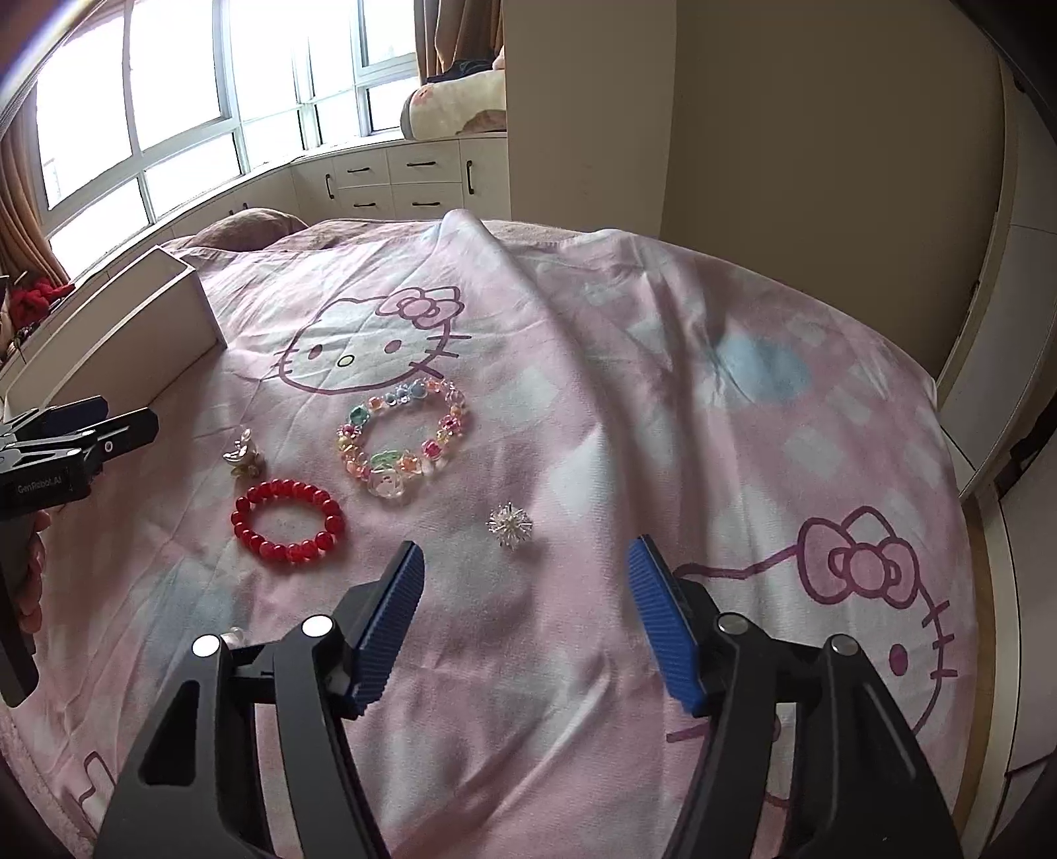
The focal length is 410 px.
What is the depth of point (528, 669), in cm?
14.1
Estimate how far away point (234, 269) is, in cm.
43.6
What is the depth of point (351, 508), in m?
0.20
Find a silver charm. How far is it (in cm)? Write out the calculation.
Pixel: (512, 526)
Endpoints: (498, 509), (522, 541)
Size in pixels = sqrt((522 - 498)^2 + (541 - 509)^2) = 40 px
Real size: about 1.9 cm
Depth = focal length * real size / size in pixels = 410 * 1.9 / 40 = 19.5 cm
